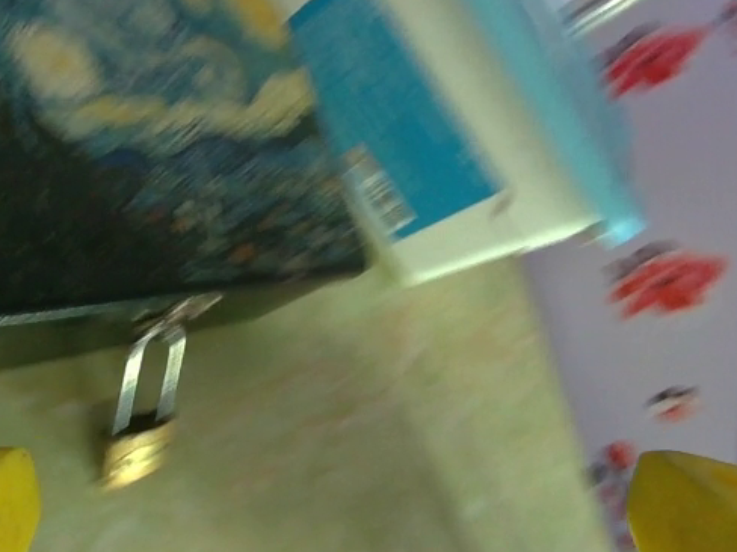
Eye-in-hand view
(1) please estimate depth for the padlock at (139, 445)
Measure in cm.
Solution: 24
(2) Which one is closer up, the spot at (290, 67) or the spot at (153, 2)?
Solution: spot at (153, 2)
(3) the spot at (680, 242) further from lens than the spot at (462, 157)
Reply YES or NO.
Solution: YES.
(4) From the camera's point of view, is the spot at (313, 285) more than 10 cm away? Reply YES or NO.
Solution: YES.
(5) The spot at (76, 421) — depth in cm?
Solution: 24
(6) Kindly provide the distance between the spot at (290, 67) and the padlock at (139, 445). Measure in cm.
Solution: 21
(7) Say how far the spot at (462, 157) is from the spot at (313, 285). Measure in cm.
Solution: 18
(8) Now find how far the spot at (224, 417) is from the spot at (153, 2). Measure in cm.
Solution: 20
